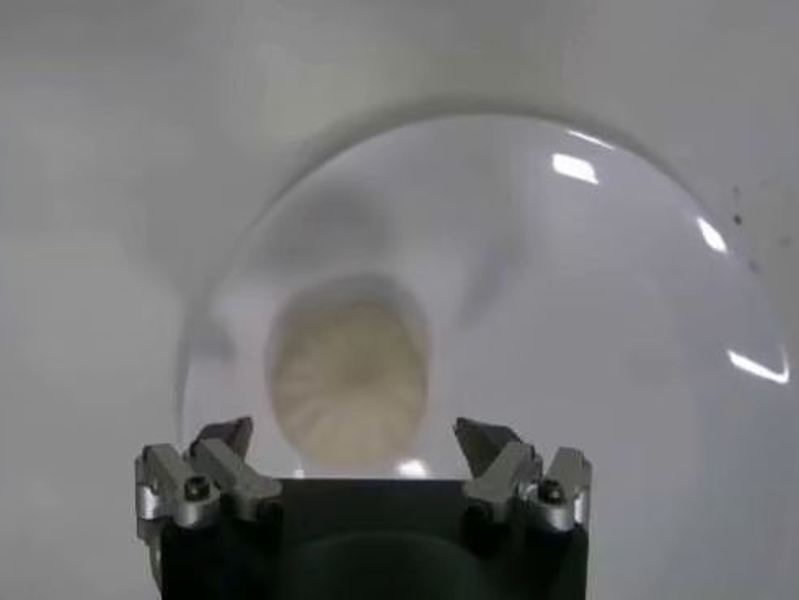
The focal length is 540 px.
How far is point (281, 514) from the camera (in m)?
0.15
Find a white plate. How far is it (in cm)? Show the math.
Pixel: (587, 297)
Edges: (249, 236), (795, 443)
Span in the image = √((795 - 249)² + (443 - 236)²) = 584 px
True span ≈ 31.4 cm
Depth = focal length × true span / span in the image = 540 × 31.4 / 584 = 29.0 cm
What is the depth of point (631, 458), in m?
0.28
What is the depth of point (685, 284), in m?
0.28
